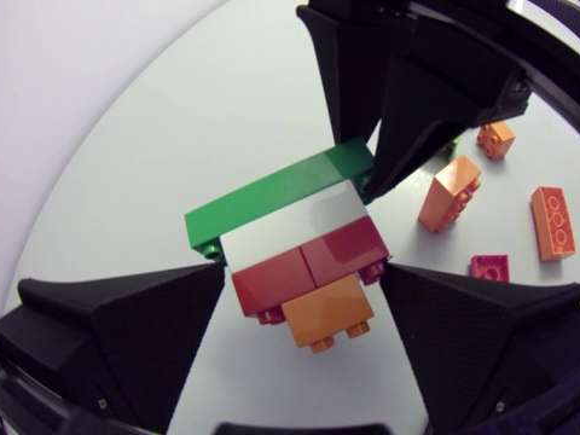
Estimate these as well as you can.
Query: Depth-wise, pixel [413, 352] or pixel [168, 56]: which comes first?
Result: Pixel [413, 352].
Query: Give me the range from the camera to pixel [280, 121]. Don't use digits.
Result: Twenty-nine centimetres.
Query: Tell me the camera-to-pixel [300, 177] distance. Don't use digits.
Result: Twelve centimetres.
